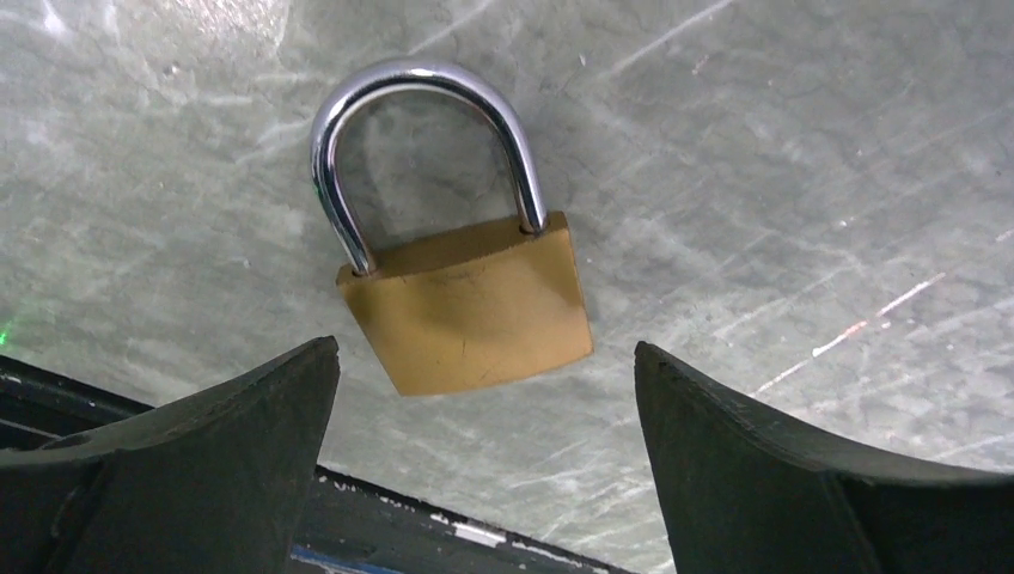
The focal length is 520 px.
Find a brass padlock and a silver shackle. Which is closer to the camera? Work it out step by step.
Brass padlock: at (466, 299), depth ≈ 14.6 cm
Silver shackle: at (407, 74), depth ≈ 11.5 cm
Depths: 11.5 < 14.6
Answer: silver shackle
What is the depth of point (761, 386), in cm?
20.8
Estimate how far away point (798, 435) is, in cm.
8.1
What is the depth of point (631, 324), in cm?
18.0
